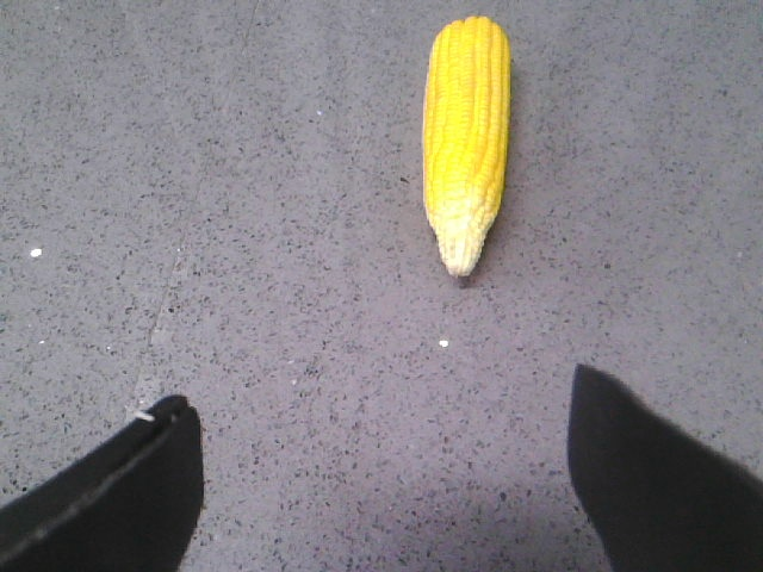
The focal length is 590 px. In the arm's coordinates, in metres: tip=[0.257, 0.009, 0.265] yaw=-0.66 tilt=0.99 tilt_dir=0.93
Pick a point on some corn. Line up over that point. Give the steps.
Corn: at (470, 58)
Spot straight below the gripper: (405, 570)
Gap right in the picture ≈ 0.049 m
Gap up in the picture ≈ 0.260 m
Picture right, in the arm's axes = (cos(yaw), sin(yaw)) = (cos(-0.66), sin(-0.66)) = (0.790, -0.613)
Picture up, in the arm's axes = (-sin(yaw), cos(yaw)) = (0.613, 0.790)
Move = gap right × picture right + gap up × picture up = 0.049 × (0.790, -0.613) + 0.260 × (0.613, 0.790) = (0.198, 0.175) m
New position = tip + move = (0.257, 0.009) + (0.198, 0.175) = (0.455, 0.184) m
Distance to move = √(0.198² + 0.175²) = 0.264 m
Lined up to begin with (within 0.02 m)? 0.264 ≥ 0.02, so no
